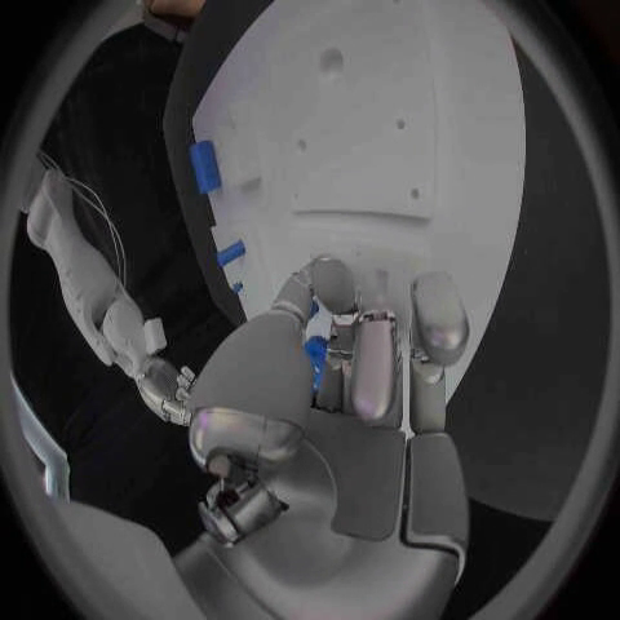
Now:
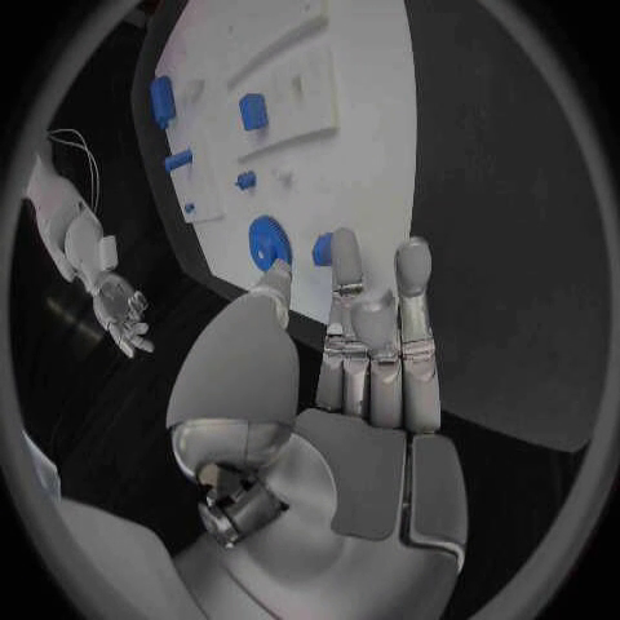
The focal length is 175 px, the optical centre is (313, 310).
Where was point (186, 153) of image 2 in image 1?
[238, 245]
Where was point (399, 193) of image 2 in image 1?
[447, 380]
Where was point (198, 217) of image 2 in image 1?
[246, 294]
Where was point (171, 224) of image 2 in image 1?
[207, 266]
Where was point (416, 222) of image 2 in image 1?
[454, 395]
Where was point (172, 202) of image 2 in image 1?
[211, 252]
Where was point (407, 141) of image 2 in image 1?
[465, 353]
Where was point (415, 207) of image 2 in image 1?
[456, 388]
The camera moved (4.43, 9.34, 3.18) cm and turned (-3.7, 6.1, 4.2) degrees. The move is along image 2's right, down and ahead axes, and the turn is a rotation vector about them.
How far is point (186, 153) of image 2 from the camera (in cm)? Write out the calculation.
Same point in image 1: (238, 245)
Lens distortion: too large to triangulate
Depth by eye ≈ 15.3 cm
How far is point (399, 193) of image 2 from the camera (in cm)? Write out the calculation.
Same point in image 1: (447, 380)
Lens distortion: too large to triangulate
Depth by eye ≈ 9.8 cm
